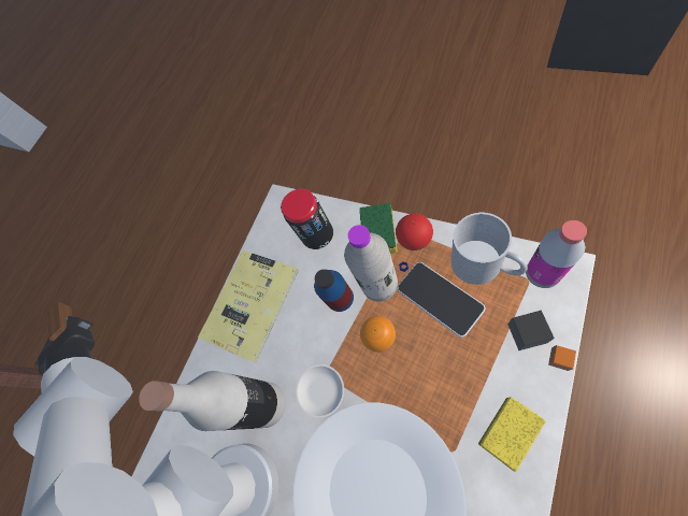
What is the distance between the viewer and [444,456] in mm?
571

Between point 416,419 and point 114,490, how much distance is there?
41.0 centimetres

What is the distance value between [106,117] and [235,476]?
87.09 inches

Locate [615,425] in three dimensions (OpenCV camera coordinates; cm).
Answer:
(76.4, 47.1, 107.4)

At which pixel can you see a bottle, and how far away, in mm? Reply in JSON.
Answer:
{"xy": [333, 289], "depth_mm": 630}

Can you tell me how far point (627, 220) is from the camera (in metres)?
1.28

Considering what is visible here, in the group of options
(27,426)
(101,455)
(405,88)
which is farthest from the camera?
(405,88)

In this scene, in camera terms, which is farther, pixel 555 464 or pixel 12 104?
pixel 12 104

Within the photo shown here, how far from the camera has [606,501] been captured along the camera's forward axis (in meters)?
1.01

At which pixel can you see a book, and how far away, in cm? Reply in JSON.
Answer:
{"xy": [248, 305], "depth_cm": 74.8}

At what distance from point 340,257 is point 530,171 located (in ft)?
3.35

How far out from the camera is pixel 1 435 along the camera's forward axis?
1494 mm

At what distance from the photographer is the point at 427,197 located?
147.8 centimetres

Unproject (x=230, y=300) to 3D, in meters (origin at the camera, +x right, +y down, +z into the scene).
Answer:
(-0.226, 0.085, 0.762)

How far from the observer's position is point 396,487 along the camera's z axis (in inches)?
22.88

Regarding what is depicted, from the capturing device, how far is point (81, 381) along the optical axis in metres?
0.51

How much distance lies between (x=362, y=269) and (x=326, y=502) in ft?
1.21

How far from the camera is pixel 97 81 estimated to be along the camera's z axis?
2254 millimetres

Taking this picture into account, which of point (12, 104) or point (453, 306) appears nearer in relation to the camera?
point (453, 306)

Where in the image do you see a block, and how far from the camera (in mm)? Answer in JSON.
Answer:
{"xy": [58, 319], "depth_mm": 687}
